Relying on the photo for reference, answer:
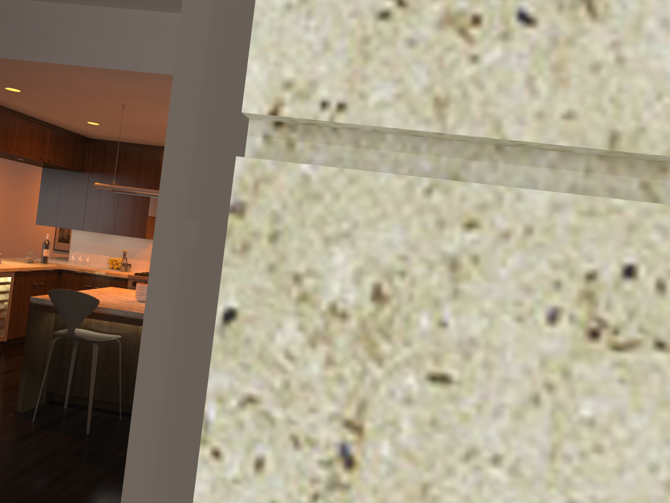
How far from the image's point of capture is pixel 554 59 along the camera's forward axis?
24 cm

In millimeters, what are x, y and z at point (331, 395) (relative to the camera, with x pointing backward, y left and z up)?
(-246, 2, -61)

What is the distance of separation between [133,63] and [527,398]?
411 cm

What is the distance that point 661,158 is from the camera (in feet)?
0.78

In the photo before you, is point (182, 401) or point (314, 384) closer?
point (314, 384)

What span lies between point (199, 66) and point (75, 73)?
436 centimetres

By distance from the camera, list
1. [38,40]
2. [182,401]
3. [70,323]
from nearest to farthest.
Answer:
[182,401] < [38,40] < [70,323]

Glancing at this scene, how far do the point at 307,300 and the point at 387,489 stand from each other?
0.28 feet

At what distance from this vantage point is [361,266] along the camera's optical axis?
0.80 feet

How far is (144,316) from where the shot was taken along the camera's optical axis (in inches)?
13.2

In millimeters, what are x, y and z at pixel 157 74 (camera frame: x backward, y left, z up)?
(-3862, 1182, 1178)

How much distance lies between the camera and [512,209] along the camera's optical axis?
0.78 ft

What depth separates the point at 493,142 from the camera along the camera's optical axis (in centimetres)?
25

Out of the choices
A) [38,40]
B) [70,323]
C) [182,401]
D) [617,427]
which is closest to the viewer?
[617,427]

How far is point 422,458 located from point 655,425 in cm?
9

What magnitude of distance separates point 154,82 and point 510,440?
169 inches

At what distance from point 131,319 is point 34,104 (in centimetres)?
265

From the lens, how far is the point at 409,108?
0.80ft

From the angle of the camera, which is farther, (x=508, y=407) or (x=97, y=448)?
(x=97, y=448)

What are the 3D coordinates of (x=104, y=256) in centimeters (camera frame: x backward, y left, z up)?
(-791, 314, -7)

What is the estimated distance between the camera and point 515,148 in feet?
0.82

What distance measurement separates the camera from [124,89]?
4448 millimetres

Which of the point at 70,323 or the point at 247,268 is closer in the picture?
the point at 247,268
